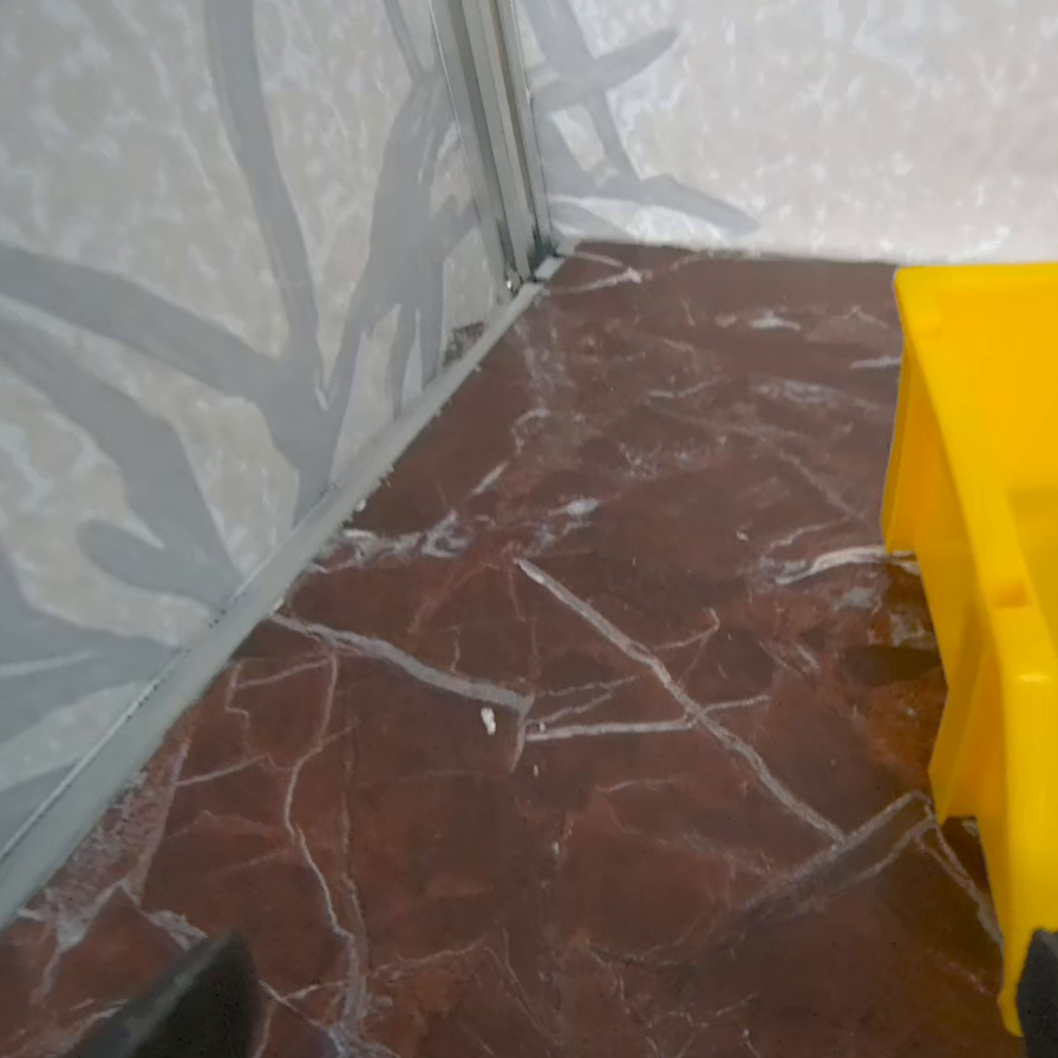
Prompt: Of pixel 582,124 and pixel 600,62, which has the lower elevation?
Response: pixel 582,124

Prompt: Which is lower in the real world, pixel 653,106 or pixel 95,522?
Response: pixel 95,522

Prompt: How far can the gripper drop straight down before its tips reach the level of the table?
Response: 9.8 cm

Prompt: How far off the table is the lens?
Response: 19.9 cm

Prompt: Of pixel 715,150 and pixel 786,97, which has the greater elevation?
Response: pixel 786,97

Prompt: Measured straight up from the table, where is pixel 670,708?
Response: 0.0 cm

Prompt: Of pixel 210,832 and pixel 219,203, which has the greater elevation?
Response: pixel 219,203

